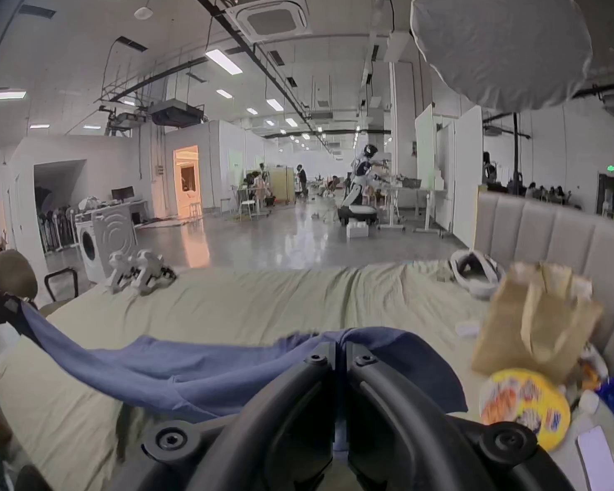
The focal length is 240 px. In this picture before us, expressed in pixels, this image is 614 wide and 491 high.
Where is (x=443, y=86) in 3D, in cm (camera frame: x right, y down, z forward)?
(358.5, -448.0, 480.1)

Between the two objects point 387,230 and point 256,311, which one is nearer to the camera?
point 256,311

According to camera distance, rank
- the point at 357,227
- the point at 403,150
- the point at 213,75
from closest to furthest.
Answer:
1. the point at 357,227
2. the point at 403,150
3. the point at 213,75

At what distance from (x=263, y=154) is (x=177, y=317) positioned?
752.5cm

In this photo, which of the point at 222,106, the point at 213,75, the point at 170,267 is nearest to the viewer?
the point at 170,267

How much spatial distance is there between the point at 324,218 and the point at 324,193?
90.29 inches

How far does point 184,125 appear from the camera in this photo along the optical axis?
6.434 metres

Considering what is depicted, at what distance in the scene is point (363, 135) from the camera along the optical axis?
6692mm

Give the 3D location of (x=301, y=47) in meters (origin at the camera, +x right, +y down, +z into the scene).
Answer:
(-0.375, -5.734, 5.345)

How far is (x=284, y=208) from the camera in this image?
268.20 inches

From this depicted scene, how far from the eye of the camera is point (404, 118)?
5.003 meters

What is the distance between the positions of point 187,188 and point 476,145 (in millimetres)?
7690

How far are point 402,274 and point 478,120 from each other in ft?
7.541

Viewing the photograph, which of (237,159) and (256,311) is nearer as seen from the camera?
(256,311)

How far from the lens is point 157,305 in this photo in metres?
0.787

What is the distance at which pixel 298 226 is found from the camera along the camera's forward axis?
14.980 ft

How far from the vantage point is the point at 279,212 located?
615.7 centimetres

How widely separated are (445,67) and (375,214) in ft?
10.829

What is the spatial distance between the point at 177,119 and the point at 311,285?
7.562 meters

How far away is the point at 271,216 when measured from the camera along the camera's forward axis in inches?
230.19

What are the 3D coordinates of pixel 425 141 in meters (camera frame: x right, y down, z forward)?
(2.066, -1.882, 3.592)

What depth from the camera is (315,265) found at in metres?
2.555

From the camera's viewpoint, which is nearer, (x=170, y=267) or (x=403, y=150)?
(x=170, y=267)
